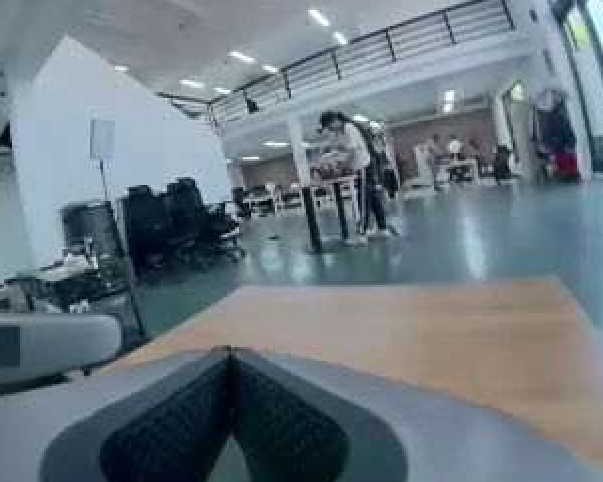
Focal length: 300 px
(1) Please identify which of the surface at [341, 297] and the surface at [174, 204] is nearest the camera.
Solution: The surface at [341, 297], by the look of it.
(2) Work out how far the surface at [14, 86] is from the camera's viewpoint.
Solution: About 183.8 cm.
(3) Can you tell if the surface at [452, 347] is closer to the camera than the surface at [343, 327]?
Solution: Yep.
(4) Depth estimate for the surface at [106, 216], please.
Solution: The depth is 286.2 cm.
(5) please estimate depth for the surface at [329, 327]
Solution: Approximately 76.6 cm.
